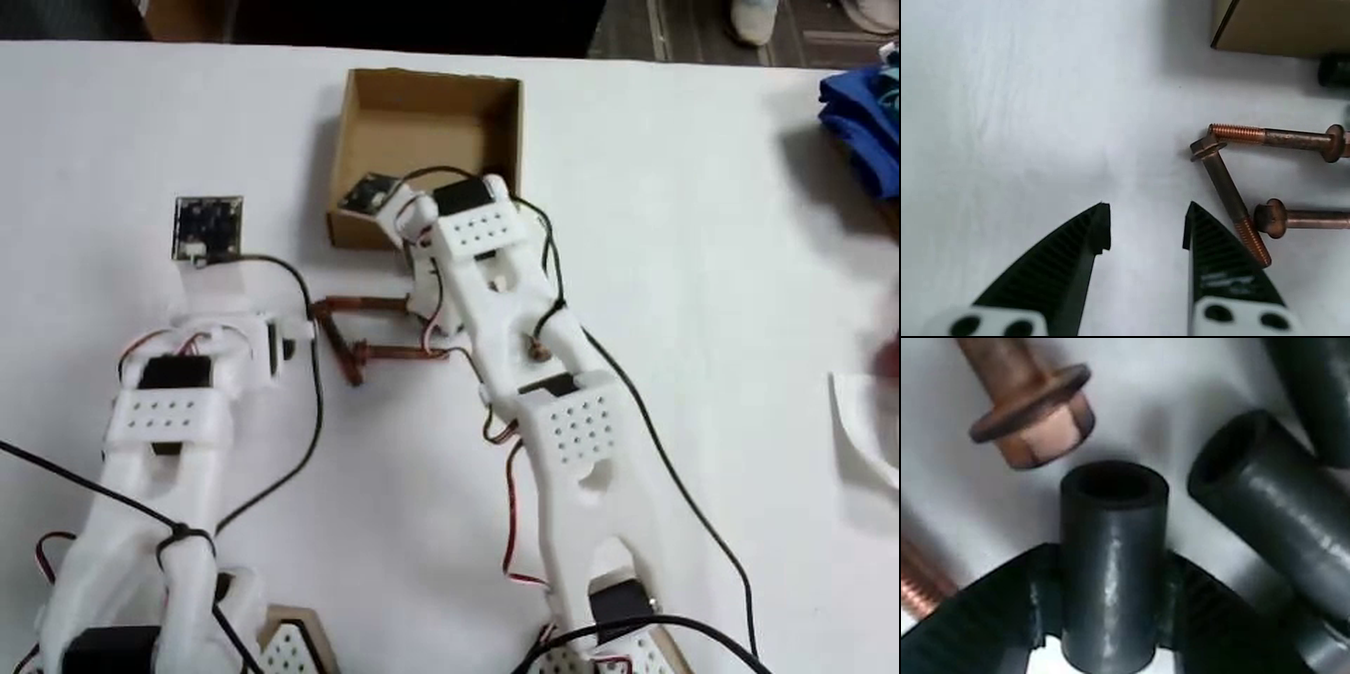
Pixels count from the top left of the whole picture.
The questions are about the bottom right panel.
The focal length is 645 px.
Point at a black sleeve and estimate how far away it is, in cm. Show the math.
Pixel: (1115, 534)
Edge pixels: (1062, 568), (1162, 568)
Size in the image = 1162 - 1062 = 100 px
Actual size ≈ 1.7 cm
Distance = focal length * actual size / size in the image = 645 * 1.7 / 100 = 11.0 cm
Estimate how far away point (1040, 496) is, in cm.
11.6
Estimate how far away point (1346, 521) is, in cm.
9.9
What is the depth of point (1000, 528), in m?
0.12
